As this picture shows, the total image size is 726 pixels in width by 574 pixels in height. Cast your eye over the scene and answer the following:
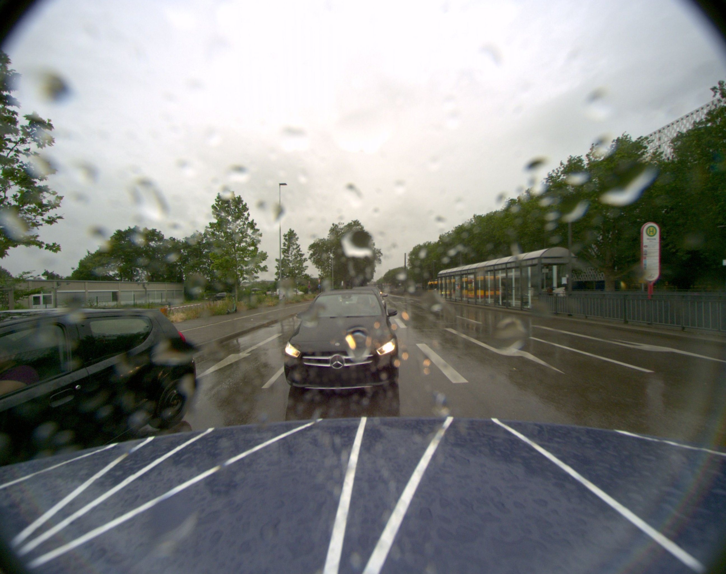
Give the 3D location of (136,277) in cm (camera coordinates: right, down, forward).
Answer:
(-5963, -332, 6672)

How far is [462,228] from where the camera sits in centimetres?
5920

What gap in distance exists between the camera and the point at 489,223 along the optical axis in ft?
167

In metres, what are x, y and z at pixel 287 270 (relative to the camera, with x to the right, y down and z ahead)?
(-9.13, -2.34, 30.22)

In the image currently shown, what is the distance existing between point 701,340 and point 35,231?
59.5ft

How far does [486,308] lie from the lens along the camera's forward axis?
16054 mm

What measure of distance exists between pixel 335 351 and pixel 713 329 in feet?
30.1

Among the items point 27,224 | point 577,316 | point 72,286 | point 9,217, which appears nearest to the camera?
point 9,217

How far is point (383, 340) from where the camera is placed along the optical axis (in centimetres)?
400

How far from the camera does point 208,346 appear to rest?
7601 mm

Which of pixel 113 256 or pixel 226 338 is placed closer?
pixel 226 338

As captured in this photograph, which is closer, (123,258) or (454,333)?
(454,333)

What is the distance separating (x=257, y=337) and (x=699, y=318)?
1275cm

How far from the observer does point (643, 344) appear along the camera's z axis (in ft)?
22.0

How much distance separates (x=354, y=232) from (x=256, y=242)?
42609 mm

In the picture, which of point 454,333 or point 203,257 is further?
point 203,257

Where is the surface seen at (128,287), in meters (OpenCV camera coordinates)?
(-39.19, -0.33, 42.31)

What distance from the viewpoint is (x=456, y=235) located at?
70266mm

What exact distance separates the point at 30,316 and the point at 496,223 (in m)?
52.9

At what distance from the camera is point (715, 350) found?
18.4 ft

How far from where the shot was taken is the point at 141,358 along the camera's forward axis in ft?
9.53

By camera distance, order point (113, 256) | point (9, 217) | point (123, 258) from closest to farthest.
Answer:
1. point (9, 217)
2. point (113, 256)
3. point (123, 258)

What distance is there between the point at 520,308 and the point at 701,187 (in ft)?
69.6
